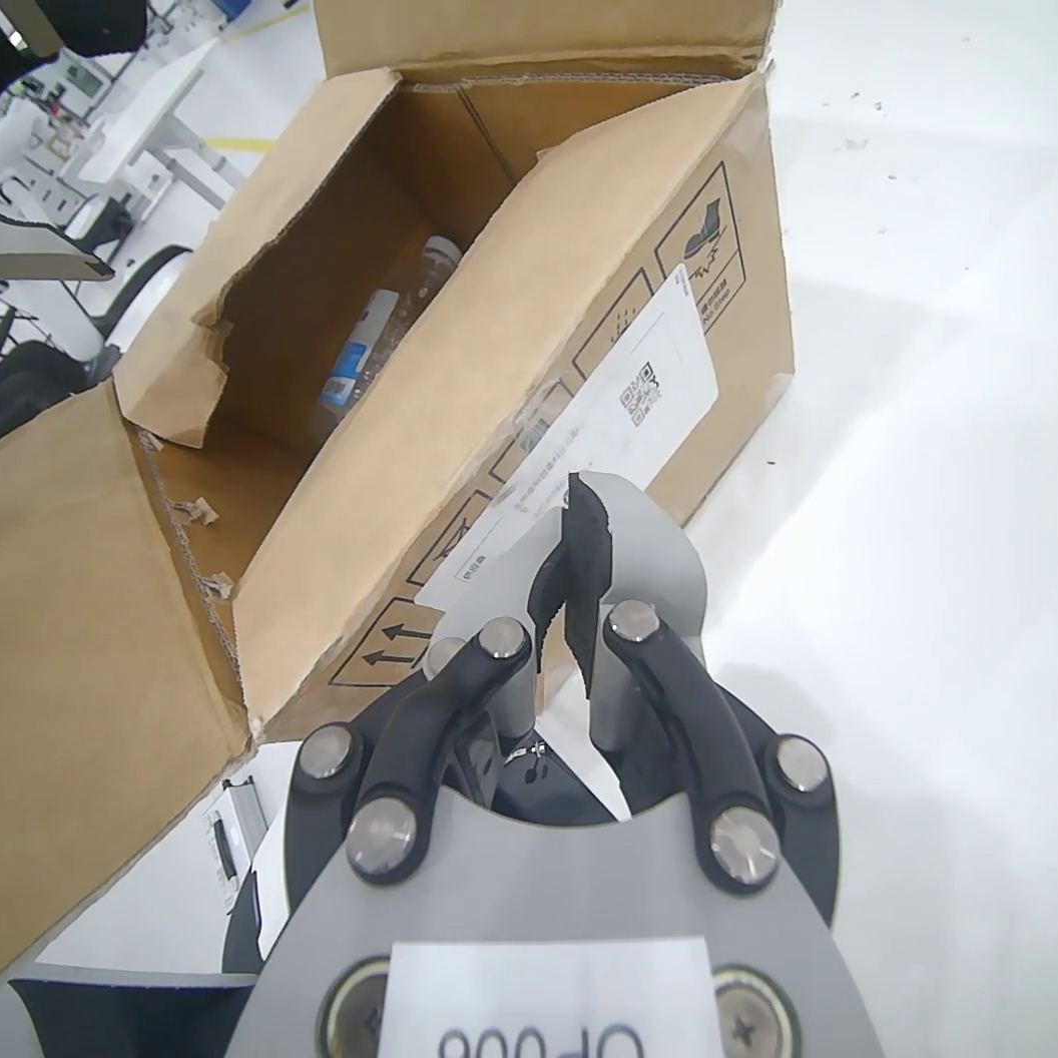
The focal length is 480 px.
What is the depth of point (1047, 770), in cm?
16.3
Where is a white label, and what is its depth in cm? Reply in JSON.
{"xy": [616, 997], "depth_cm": 4.5}
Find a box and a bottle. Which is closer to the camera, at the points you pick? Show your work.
Box: pixel (594, 148), depth ≈ 16.6 cm
Bottle: pixel (389, 314), depth ≈ 32.6 cm
Depths: 16.6 < 32.6
Closer: box
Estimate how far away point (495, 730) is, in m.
0.082
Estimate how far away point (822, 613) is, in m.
0.216
